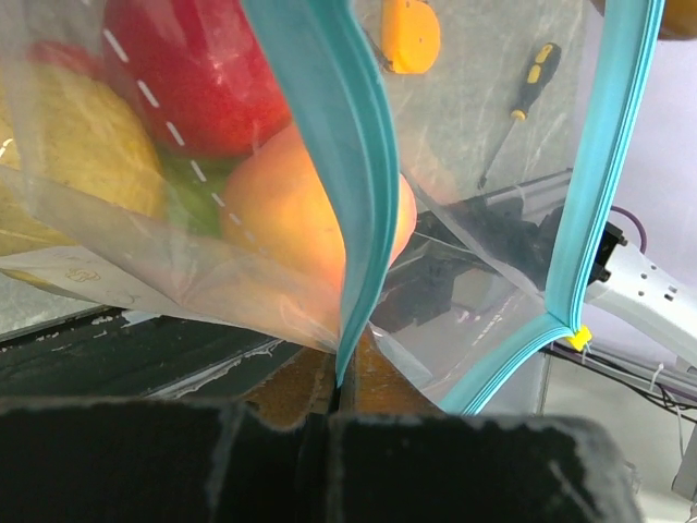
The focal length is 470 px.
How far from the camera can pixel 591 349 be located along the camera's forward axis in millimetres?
771

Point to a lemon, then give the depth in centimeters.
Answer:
(28,131), 17.8 centimeters

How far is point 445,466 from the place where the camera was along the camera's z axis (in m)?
0.031

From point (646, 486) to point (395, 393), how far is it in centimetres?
93.2

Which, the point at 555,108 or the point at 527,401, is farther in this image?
the point at 527,401

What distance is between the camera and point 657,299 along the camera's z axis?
43.4 centimetres

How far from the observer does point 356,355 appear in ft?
0.335

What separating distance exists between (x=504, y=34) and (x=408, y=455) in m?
0.569

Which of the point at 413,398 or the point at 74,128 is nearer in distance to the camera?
the point at 413,398

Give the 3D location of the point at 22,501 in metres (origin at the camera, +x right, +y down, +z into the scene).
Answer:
(-0.021, 0.015, 0.031)

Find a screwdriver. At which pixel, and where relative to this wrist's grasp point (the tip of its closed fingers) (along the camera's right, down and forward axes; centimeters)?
(524,93), offset (21.3, -22.2, 41.0)

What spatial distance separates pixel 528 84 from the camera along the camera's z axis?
0.559m

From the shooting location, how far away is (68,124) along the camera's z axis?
0.179 m

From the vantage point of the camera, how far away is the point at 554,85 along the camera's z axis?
2.041ft

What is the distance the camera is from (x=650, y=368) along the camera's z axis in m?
0.715

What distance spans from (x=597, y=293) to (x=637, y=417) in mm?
455

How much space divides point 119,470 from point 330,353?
0.241 ft

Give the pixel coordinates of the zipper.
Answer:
(350,185)

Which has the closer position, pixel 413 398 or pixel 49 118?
pixel 413 398

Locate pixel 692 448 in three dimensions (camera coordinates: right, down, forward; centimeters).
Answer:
(53.4, 29.0, 69.7)
